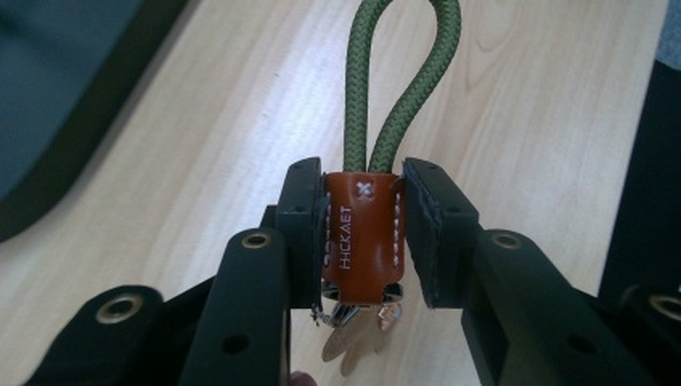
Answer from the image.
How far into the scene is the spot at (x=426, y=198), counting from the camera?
I'd say 8.5 cm.
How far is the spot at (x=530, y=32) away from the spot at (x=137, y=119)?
Just about 24.5 cm.
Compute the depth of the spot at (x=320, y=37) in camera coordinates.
It's about 21.4 cm away.
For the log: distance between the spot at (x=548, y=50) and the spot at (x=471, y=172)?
They're about 9.6 cm apart.
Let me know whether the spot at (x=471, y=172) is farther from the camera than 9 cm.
yes
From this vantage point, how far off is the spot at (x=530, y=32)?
The depth is 21.7 cm.
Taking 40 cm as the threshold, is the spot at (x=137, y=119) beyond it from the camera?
no
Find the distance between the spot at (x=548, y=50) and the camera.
Close to 21.4 cm.
